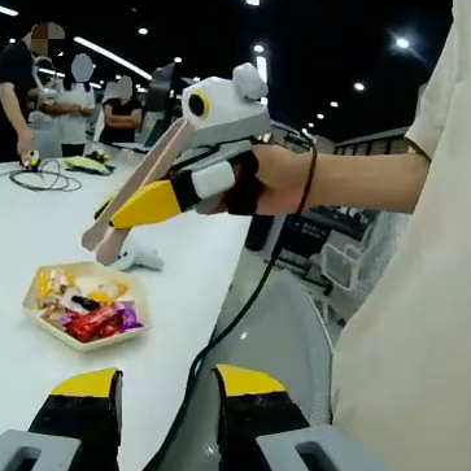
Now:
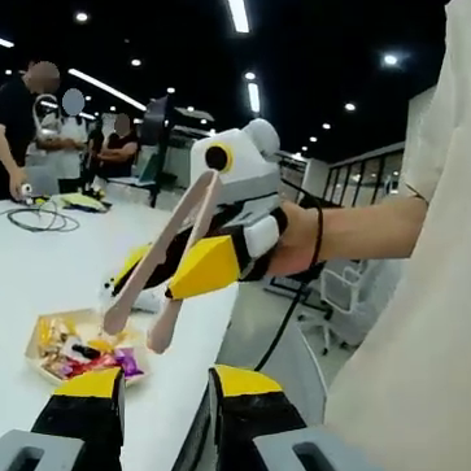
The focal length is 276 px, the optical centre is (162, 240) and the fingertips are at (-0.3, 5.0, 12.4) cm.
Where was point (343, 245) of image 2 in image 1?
[338, 192]
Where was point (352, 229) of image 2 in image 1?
[349, 176]
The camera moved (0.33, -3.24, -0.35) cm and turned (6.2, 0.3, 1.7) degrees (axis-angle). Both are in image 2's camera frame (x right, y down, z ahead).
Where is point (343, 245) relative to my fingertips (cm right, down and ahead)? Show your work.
In image 1: (338, 192)
Lens distortion: too large to triangulate
Depth: about 24.6 cm
Right of the camera: about 19.2 cm
Down from the camera: about 0.5 cm
From the fingertips = (right, down, depth) - fingertips = (19.2, 0.5, 24.6) - (-0.3, 5.0, 12.4) = (19.5, -4.5, 12.2) cm
Is that point where the fingertips would close? no
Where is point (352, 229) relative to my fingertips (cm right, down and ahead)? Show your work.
In image 1: (349, 176)
Lens distortion: too large to triangulate
Depth: about 24.2 cm
Right of the camera: about 20.2 cm
Down from the camera: about -1.3 cm
From the fingertips = (right, down, depth) - fingertips = (20.2, -1.3, 24.2) - (-0.3, 5.0, 12.4) = (20.5, -6.3, 11.8) cm
Is that point where the fingertips would close? no
